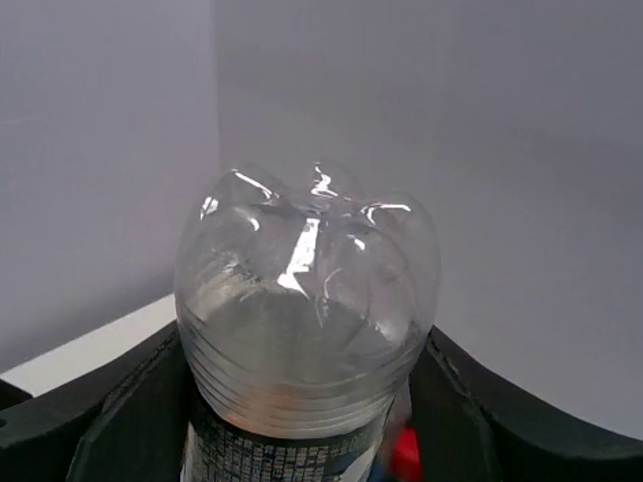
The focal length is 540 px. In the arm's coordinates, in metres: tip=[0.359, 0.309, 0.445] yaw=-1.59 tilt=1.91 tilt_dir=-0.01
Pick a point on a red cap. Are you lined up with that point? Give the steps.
Red cap: at (406, 467)
Spot straight below the gripper: (304, 331)
Error right in the image ≈ 0.063 m
Error up in the image ≈ 0.114 m, ignoring height (the point only appears below the landing spot because of the viewpoint)
Image right, in the arm's axes = (cos(yaw), sin(yaw)) = (cos(-1.59), sin(-1.59)) = (-0.019, -1.000)
Image up, in the arm's axes = (-sin(yaw), cos(yaw)) = (1.000, -0.019)
Move = error right · image right + error up · image up = 0.063 · (-0.019, -1.000) + 0.114 · (1.000, -0.019) = (0.113, -0.065) m
Target = tip + move = (0.359, 0.309) + (0.113, -0.065) = (0.472, 0.244) m
Distance to move = √(0.113² + (-0.065)²) = 0.130 m
Lined up (within 0.02 m)? 0.130 ≥ 0.02, so no
